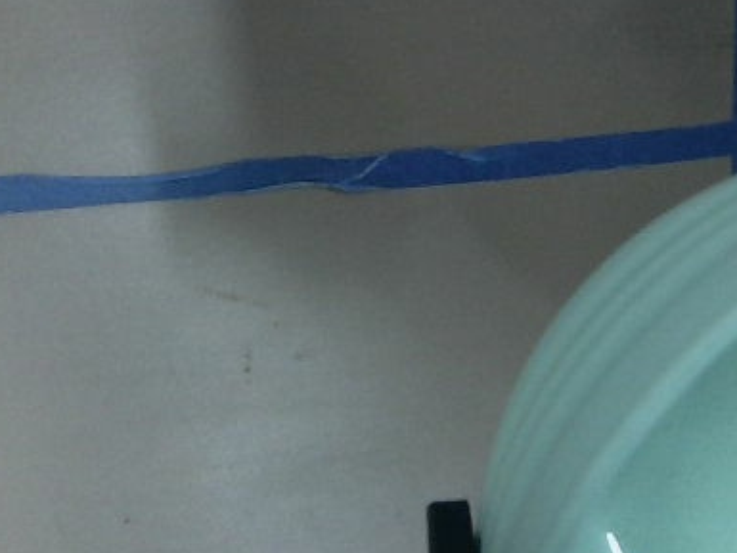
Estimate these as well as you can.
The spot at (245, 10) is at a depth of 22.2 centimetres.
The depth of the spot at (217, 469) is 25.9 centimetres.
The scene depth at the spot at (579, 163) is 24.2 centimetres.
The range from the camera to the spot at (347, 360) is 25.2 centimetres.
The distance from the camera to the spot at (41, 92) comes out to 22.3 centimetres.
